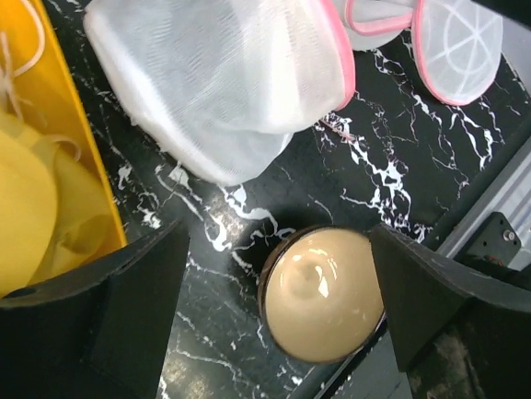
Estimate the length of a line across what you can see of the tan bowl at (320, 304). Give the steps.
True span ≈ 12.9 cm
Opposite edges: (305, 230), (333, 361)
Apparent span = √((333 - 305)² + (361 - 230)²) = 134 px
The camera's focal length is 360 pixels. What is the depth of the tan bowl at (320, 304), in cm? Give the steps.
Distance from the camera = focal length × true span / apparent span = 360 × 12.9 / 134 = 34.7 cm
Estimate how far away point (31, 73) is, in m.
0.294
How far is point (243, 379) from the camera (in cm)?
37.0
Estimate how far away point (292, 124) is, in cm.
26.6
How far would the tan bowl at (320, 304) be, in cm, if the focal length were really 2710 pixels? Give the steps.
Distance from the camera = focal length × true span / apparent span = 2710 × 12.9 / 134 = 260.9 cm
